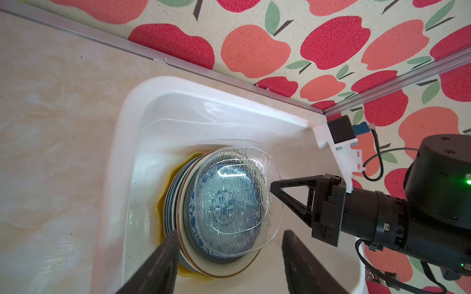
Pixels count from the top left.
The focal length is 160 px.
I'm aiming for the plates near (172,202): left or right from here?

For the plates near (172,202), it's left.

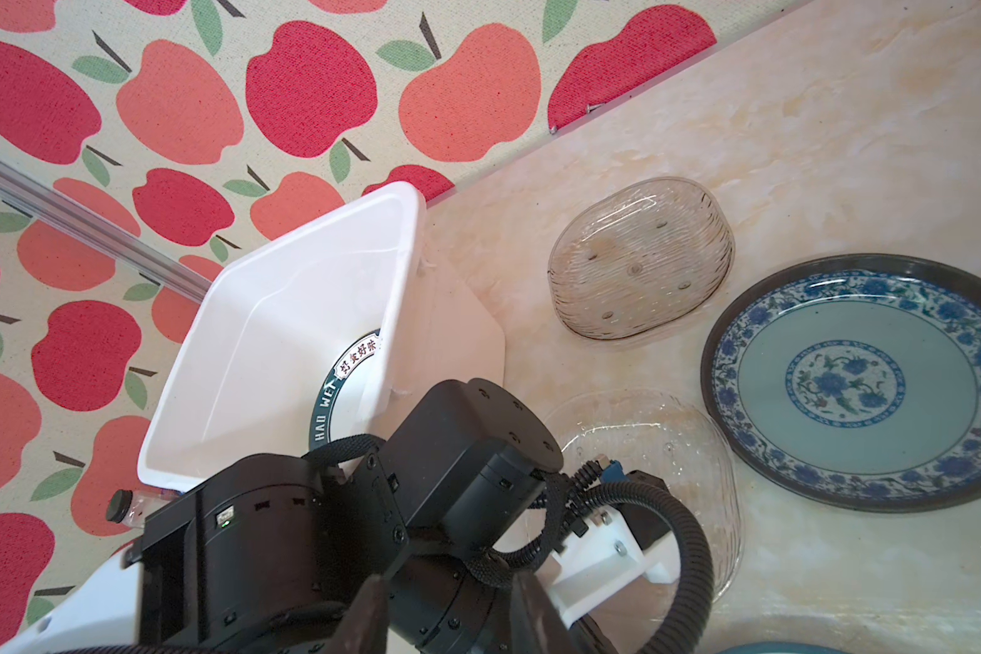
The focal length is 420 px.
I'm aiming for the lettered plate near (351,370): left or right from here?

For the lettered plate near (351,370), it's left.

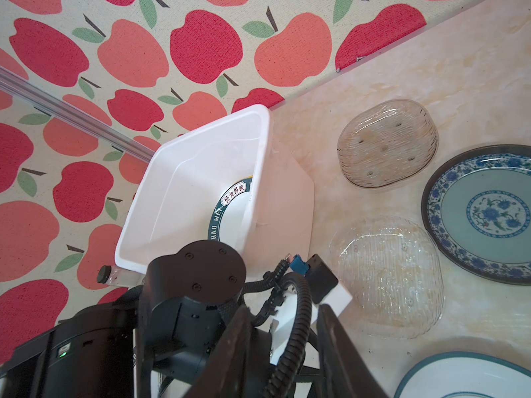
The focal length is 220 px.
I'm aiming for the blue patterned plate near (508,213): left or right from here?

For the blue patterned plate near (508,213), it's right.

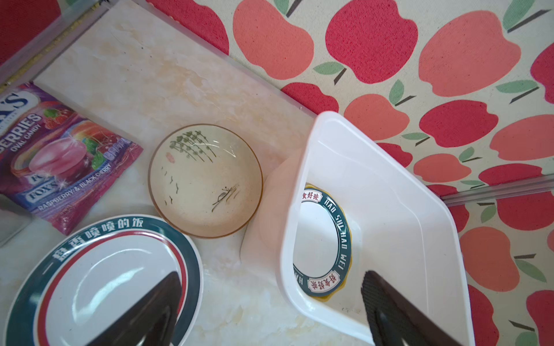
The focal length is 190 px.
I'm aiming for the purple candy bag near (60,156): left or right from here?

For the purple candy bag near (60,156), it's left.

